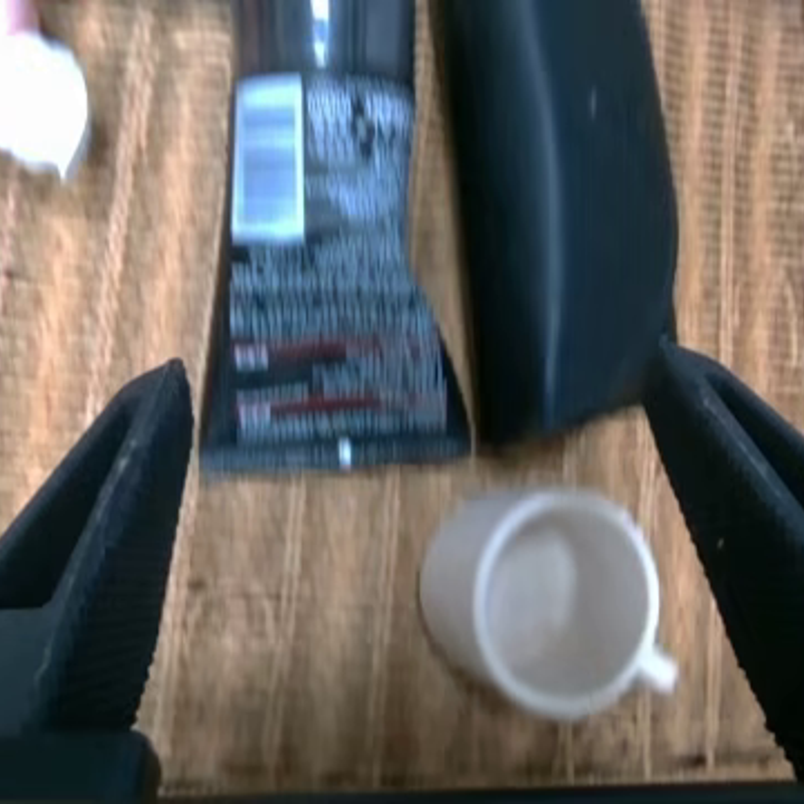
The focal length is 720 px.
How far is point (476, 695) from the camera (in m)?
0.215
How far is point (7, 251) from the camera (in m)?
0.194
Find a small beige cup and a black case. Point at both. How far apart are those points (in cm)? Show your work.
Small beige cup: pixel (539, 604), depth ≈ 21.0 cm
Black case: pixel (554, 202), depth ≈ 19.4 cm
Offset in the image plane ≈ 11.3 cm
Depth offset = 21.0 - 19.4 = 1.6 cm
Total distance = √(offset in the image plane² + depth offset²) = √(11.3² + 1.6²) = 11.4 cm
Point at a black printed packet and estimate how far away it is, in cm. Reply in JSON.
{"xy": [318, 336], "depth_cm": 19.2}
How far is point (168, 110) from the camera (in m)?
0.208
